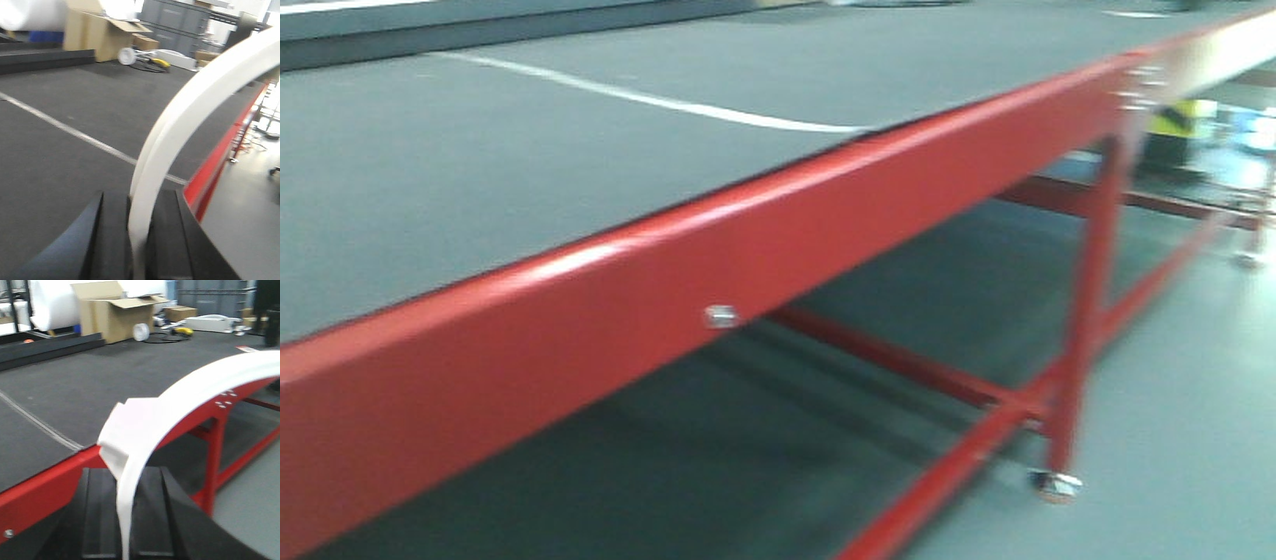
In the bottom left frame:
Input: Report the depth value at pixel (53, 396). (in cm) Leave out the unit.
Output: 104.6
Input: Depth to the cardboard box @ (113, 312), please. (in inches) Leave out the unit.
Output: 64.0
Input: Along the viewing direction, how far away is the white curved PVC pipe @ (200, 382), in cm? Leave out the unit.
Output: 11.1
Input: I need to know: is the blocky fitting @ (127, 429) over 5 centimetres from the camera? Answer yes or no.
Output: Yes
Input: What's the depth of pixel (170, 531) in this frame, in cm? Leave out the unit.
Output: 8.3
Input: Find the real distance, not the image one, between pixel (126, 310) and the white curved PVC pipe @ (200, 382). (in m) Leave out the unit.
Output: 1.704
